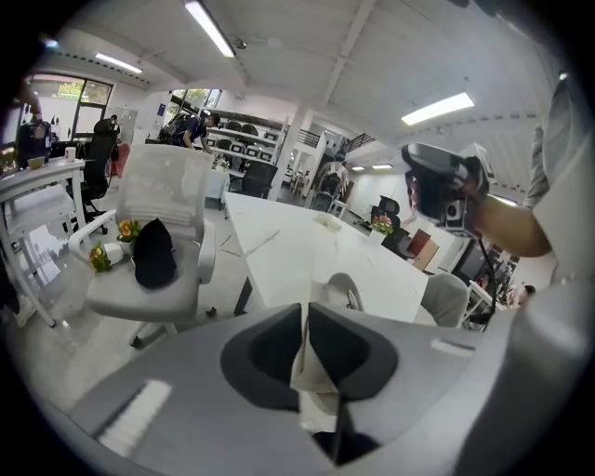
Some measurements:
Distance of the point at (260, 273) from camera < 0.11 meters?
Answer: no
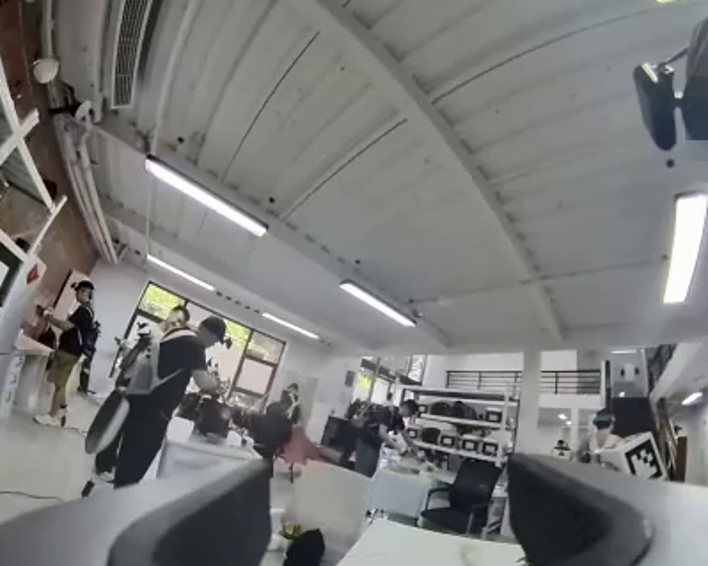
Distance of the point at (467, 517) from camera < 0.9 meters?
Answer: no
